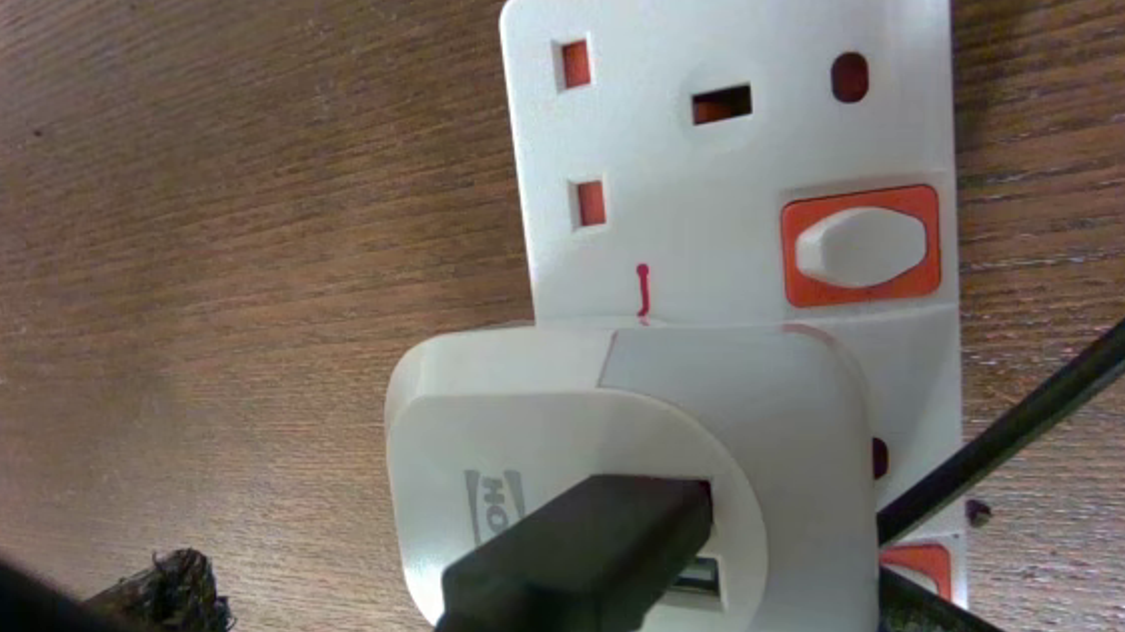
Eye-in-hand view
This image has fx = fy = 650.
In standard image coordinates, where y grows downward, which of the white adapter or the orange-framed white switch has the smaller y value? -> the orange-framed white switch
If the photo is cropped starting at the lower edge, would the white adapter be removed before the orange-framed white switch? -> yes
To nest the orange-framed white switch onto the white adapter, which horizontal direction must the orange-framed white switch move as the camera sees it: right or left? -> left
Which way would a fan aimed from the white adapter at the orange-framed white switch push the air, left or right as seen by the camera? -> right
